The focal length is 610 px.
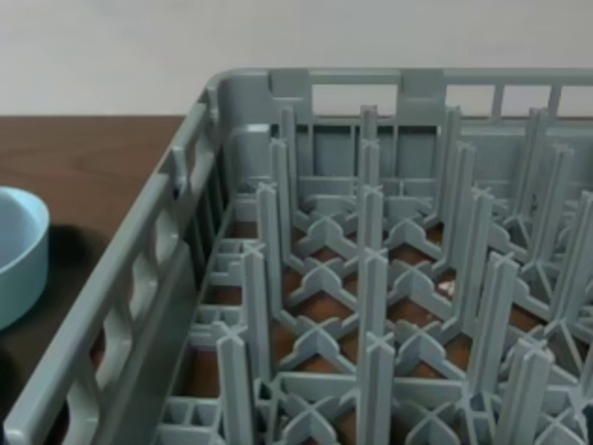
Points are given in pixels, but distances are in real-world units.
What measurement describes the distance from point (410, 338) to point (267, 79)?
0.221 meters

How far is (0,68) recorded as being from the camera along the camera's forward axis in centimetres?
61.4

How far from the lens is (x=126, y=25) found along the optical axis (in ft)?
1.909

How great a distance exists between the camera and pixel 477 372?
28.7 cm

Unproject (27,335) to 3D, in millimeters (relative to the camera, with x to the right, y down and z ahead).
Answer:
(-157, 66, 355)

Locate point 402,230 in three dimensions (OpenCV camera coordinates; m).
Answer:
(0.072, 0.005, 0.416)

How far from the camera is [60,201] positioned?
0.487 m

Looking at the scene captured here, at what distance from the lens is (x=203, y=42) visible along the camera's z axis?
1.920 ft

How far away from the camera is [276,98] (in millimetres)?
446

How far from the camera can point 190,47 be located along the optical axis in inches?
23.16

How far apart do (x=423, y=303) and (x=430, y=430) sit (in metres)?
0.099

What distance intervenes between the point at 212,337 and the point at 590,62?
0.451 meters

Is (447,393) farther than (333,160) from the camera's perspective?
No

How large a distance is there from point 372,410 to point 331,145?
0.261m

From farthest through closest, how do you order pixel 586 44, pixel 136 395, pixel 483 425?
1. pixel 586 44
2. pixel 483 425
3. pixel 136 395

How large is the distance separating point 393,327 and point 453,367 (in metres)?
0.040

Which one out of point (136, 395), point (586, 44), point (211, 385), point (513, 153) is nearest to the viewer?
point (136, 395)

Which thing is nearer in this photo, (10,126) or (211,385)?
(211,385)

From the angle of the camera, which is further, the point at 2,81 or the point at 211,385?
the point at 2,81

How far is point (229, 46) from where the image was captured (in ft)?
1.917

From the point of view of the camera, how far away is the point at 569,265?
32.6 centimetres

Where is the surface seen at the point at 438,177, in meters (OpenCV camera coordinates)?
(0.101, -0.032, 0.434)

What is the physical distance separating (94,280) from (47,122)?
443 millimetres
